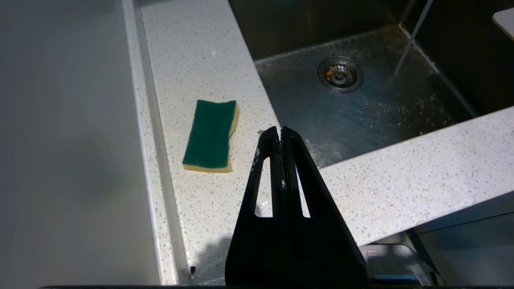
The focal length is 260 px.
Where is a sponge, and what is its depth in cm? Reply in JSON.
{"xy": [211, 137], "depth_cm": 36.6}
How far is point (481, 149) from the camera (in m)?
0.334
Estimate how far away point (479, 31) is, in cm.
53.9
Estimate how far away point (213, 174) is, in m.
0.339
